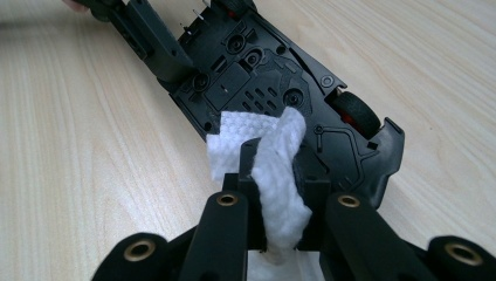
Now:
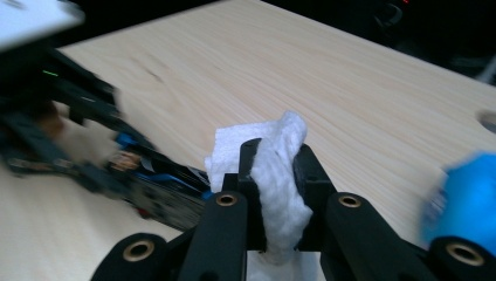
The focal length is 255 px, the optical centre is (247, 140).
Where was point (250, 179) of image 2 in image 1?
on the gripper
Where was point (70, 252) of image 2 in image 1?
[133, 133]
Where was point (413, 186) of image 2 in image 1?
out of view
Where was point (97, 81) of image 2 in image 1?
moved
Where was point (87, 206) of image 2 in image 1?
[152, 88]
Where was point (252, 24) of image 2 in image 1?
out of view
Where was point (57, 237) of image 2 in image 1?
[120, 115]
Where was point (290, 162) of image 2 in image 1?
moved
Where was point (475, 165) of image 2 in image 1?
out of view
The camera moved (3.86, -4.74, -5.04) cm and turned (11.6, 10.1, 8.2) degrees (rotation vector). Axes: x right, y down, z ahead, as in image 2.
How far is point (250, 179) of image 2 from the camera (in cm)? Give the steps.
Same point in image 1: it moves with the camera, so can't triangulate
Depth by eye ≈ 7.6 cm
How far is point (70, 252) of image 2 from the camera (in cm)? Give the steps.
Same point in image 1: (133, 133)
Lens distortion: small
Corrected for the turn = (133, 133) rotated by (-11.6, -10.1, -8.2) degrees = (74, 209)
Disparity in y = 209 − 252 = -43 px
Pixels from centre = 209 − 140 = 69 px
Depth = (focal length × move down − pixels from centre × move ahead) ÷ disparity = (255 × (-4.74) − 69 × (-5.04)) ÷ (-43) = (-1208.7 − (-347.76)) ÷ (-43) = -860.94 ÷ (-43) = 20.0 cm
